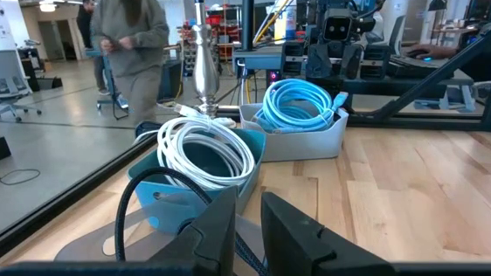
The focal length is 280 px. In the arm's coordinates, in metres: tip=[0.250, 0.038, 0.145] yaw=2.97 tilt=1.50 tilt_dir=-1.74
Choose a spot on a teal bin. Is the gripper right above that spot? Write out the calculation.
Teal bin: at (154, 189)
Spot straight below the gripper: below the picture
Offset right in the picture ≈ -0.106 m
Offset up in the picture ≈ 0.217 m
Picture right, in the arm's axes = (cos(yaw), sin(yaw)) = (cos(2.97), sin(2.97)) = (-0.985, 0.171)
Picture up, in the arm's axes = (-sin(yaw), cos(yaw)) = (-0.171, -0.985)
Move = offset right · picture right + offset up · picture up = -0.106 · (-0.985, 0.171) + 0.217 · (-0.171, -0.985) = (0.067, -0.232) m
Target = tip + move = (0.250, 0.038) + (0.067, -0.232) = (0.317, -0.194) m
Length of the move = √(0.067² + (-0.232)²) = 0.241 m
Lined up (within 0.02 m)? 0.241 ≥ 0.02, so no
